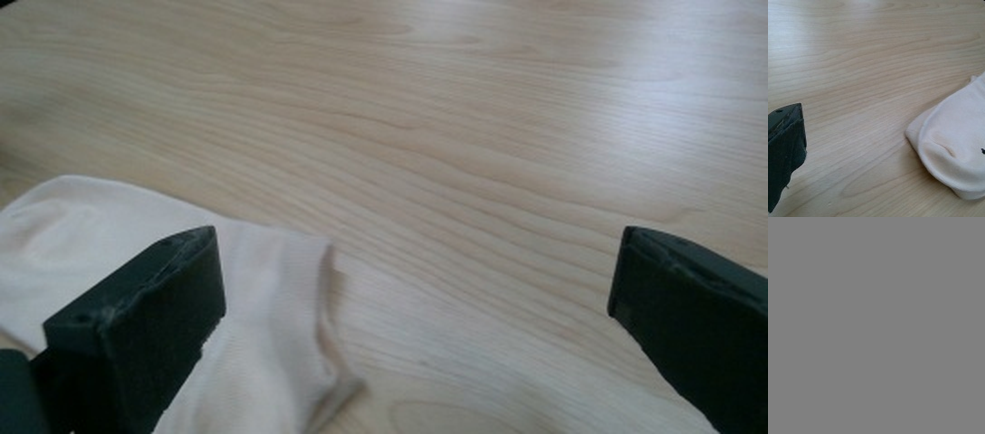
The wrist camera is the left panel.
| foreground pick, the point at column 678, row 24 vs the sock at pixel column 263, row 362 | The sock at pixel column 263, row 362 |
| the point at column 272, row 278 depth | 16.3 cm |
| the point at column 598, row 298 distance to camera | 14.5 cm |
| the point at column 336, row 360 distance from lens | 14.3 cm |
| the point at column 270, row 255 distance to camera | 17.0 cm |
